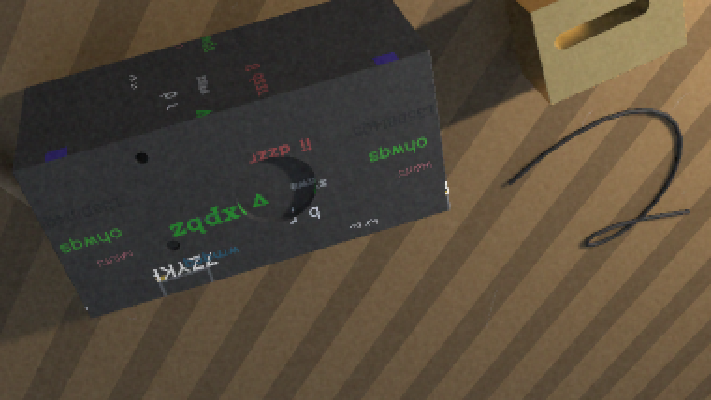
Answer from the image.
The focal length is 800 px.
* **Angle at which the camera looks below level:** 50 deg
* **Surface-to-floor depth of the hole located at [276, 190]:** 4mm
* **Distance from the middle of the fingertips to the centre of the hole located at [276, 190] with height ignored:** 146mm
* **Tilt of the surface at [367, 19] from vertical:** 0 deg
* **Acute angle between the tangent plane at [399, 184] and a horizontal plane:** 0 deg
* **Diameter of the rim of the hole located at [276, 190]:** 41mm
